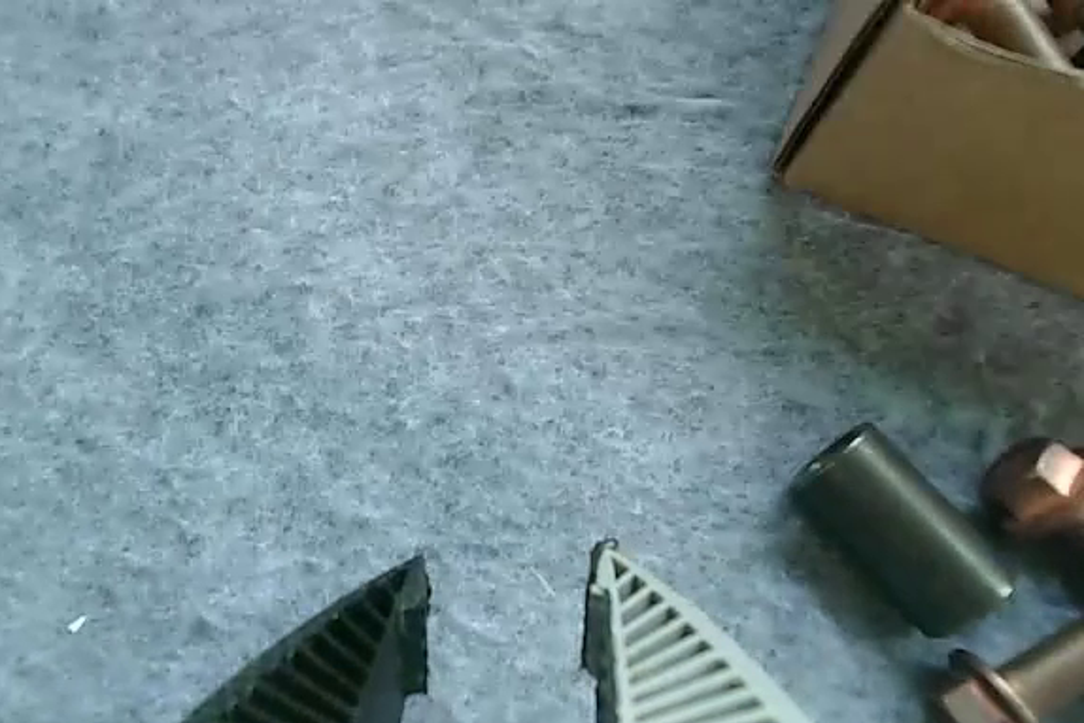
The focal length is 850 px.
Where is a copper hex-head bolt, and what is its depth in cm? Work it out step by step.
Pixel: (1032, 486)
Edge pixels: (1032, 438), (1032, 537)
Span in the image = 537 − 438 = 99 px
Actual span ≈ 1.6 cm
Depth = focal length × actual span ÷ span in the image = 850 × 1.6 ÷ 99 = 13.7 cm
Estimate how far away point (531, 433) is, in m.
0.154
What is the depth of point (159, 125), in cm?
16.6
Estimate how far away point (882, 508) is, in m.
0.137
